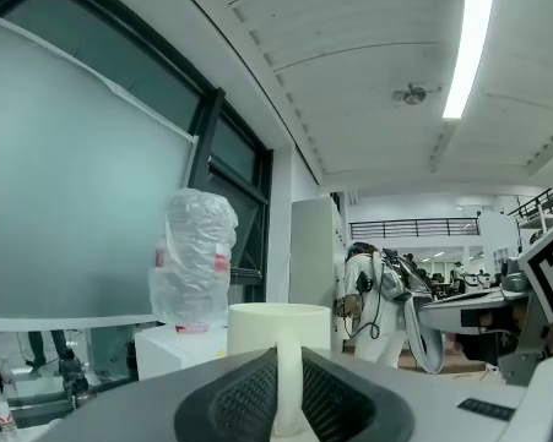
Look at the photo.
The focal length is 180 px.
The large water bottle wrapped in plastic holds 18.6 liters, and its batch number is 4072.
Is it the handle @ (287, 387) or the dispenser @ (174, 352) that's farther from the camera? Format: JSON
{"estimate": "dispenser"}
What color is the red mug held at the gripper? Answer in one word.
White
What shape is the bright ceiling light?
Long and narrow
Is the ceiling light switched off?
No, the ceiling light is on.
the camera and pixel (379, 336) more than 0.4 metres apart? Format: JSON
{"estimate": true}
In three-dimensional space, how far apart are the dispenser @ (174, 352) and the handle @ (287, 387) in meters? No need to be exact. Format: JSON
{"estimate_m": 0.5}
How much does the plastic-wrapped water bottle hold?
18.6 liters
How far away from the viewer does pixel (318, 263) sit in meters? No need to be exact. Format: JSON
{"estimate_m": 1.6}
